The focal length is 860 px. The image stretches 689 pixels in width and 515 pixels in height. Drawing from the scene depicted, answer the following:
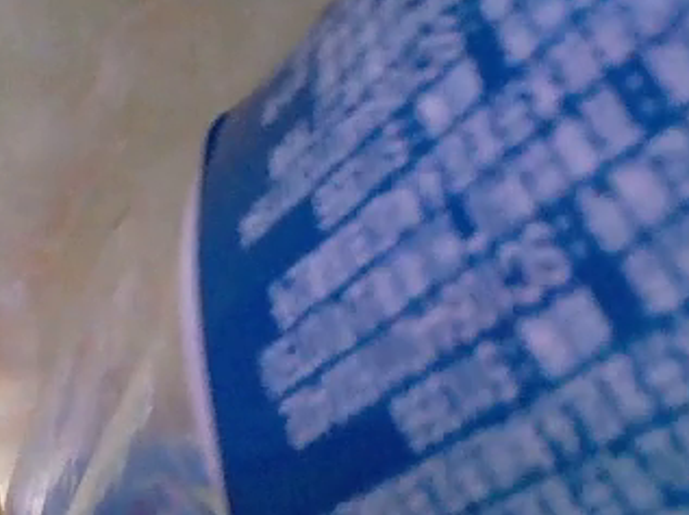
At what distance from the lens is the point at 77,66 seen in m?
0.100

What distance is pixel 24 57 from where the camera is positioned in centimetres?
10.0

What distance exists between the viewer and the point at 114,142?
0.335 feet

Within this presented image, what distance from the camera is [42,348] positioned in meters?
0.111

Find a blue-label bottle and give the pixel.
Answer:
(605,331)

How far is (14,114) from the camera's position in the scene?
10.2cm

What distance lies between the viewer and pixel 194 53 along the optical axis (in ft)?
0.322

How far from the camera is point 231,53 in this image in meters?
0.098
